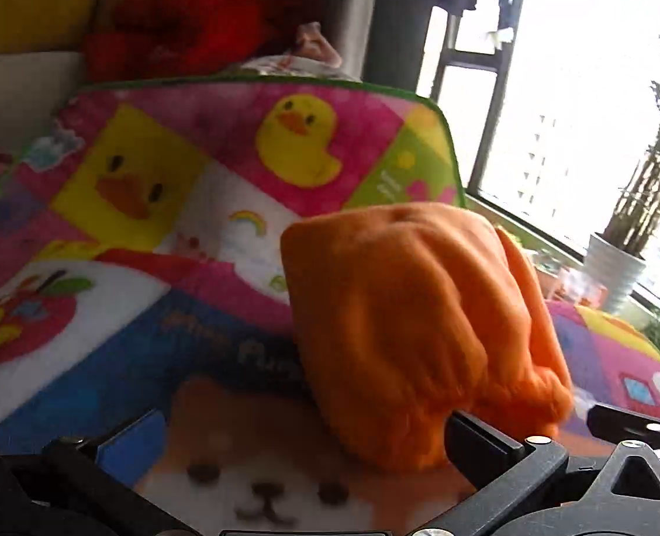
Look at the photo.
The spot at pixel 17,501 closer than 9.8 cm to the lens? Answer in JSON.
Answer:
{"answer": true}
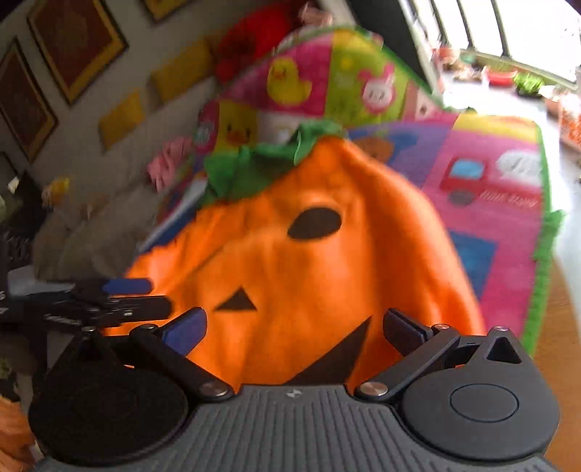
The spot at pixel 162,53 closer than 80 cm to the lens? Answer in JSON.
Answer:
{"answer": false}
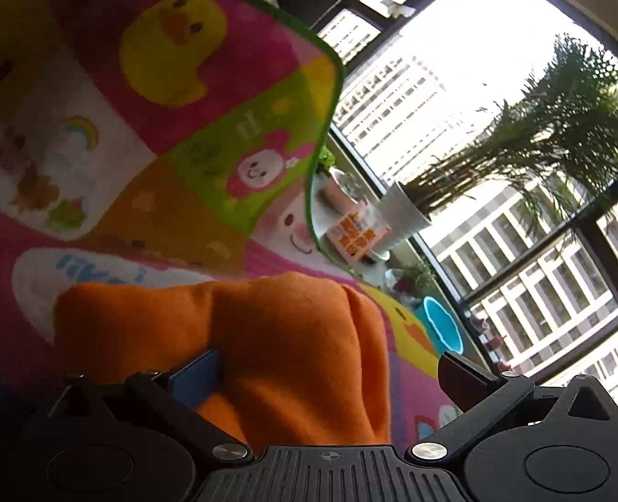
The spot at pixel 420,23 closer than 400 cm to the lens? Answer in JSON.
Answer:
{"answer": true}
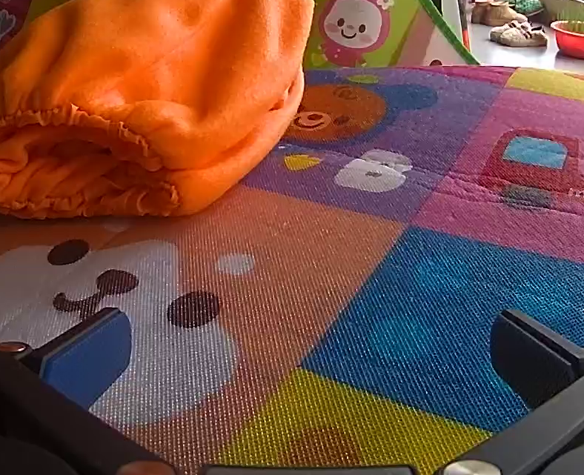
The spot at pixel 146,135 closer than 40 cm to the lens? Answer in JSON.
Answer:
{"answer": true}
